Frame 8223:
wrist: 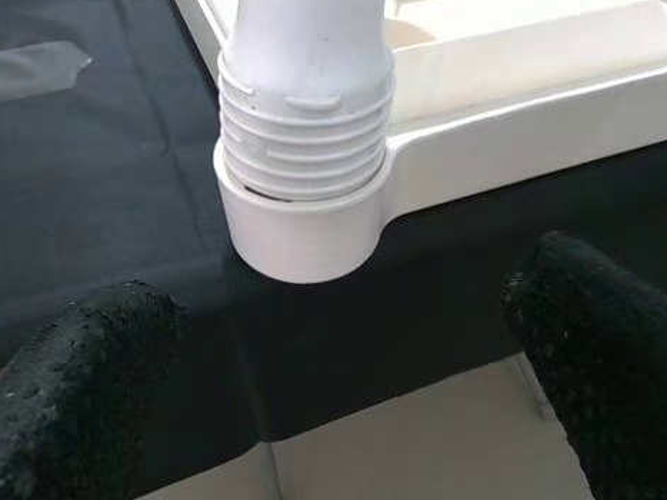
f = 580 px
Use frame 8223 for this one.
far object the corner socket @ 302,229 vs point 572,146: Point 572,146
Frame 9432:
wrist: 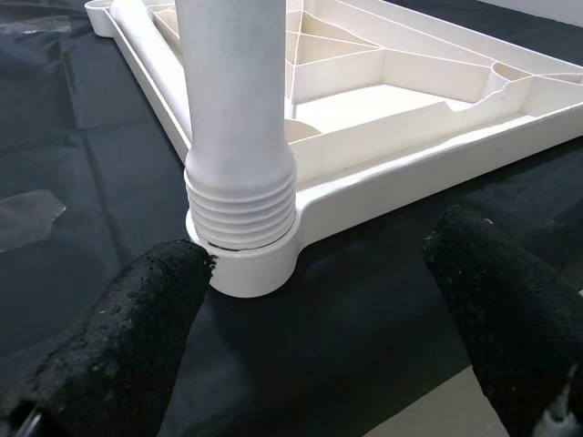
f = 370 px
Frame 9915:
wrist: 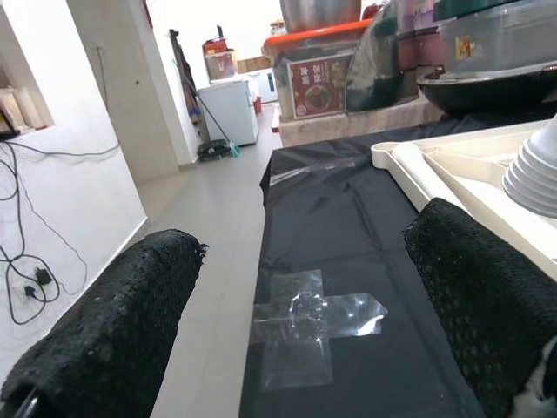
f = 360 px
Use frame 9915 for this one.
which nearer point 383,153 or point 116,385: Point 116,385
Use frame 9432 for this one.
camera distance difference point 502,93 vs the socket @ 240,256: 13 cm
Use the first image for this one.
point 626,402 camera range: 7 cm
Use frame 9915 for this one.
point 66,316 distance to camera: 6 cm
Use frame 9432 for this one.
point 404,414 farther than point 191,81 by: 8 cm
